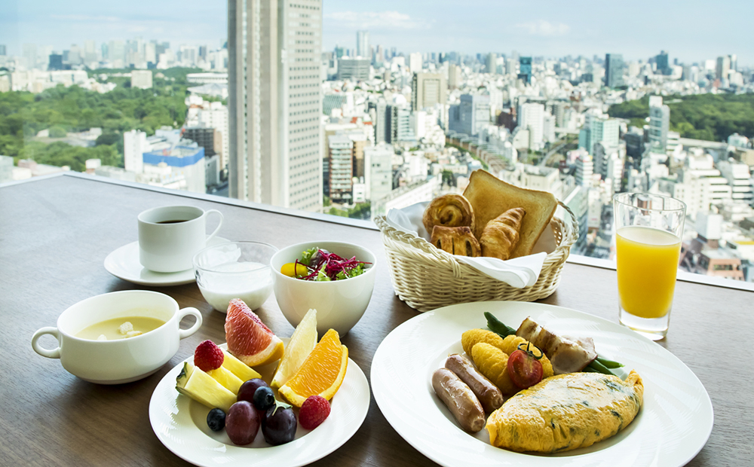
The real width of the glass of orange juice near 648,259 is roughly 7 centimetres.
In the real world, the longest dimension of the glass of orange juice near 648,259 is about 16 centimetres.
In camera coordinates, the wicker bread basket has a depth of 80 centimetres.
End to end, the omelette spans about 13 centimetres.
Of the omelette and the glass of orange juice near 648,259, the shallower in depth is the omelette.
The distance from the camera to the white cloth napkin is 77 centimetres.
